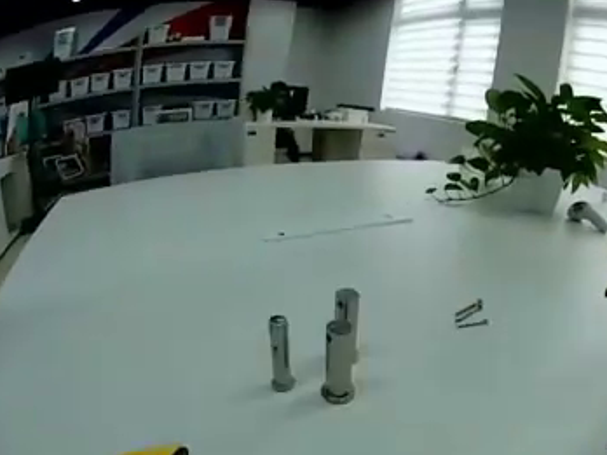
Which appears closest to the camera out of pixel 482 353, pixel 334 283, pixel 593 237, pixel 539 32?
pixel 482 353

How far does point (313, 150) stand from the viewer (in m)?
4.307

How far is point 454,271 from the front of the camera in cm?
48.0

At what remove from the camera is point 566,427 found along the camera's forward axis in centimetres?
20.4

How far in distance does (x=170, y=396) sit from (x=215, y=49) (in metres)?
5.557

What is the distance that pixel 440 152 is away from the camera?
11.395ft

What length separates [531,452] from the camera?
18.9cm

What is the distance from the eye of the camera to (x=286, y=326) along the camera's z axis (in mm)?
258

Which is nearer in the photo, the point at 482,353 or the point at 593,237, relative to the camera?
the point at 482,353

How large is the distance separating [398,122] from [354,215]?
368.8 cm

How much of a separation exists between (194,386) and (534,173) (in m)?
0.843

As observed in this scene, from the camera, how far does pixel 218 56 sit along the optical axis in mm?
4965

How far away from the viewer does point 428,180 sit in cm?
108.3

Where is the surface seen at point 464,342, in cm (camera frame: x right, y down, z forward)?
(15.7, 11.2, 32.3)

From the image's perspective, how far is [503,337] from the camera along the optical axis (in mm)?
328

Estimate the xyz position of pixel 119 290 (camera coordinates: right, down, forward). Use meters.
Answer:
(-0.238, 0.067, 0.424)

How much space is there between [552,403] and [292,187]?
74.7cm

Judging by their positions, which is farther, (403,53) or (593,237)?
(403,53)

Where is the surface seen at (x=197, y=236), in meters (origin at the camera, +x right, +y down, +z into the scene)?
(-0.175, 0.009, 0.593)

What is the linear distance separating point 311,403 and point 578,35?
118.85 inches

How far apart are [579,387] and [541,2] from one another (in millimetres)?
3170

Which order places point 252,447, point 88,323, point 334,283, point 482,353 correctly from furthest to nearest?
point 334,283
point 88,323
point 482,353
point 252,447

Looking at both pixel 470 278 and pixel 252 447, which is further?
pixel 470 278
